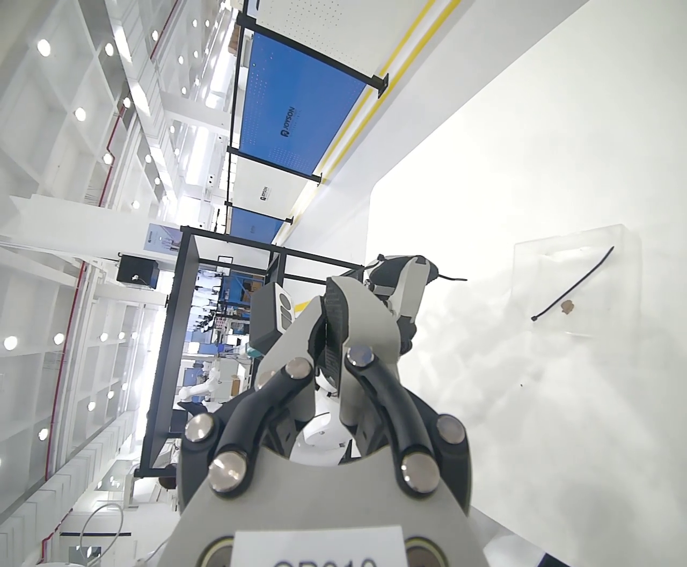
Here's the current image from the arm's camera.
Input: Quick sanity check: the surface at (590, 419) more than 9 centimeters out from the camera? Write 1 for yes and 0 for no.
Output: 1
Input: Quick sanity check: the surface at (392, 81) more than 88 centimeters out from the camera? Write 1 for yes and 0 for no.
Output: 1
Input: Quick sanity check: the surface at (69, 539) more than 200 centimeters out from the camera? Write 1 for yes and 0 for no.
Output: 1
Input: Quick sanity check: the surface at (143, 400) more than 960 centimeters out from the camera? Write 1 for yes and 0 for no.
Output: 0
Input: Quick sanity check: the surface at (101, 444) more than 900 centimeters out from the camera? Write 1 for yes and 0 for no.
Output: 0
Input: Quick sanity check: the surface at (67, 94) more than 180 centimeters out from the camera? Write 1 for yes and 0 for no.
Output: 1
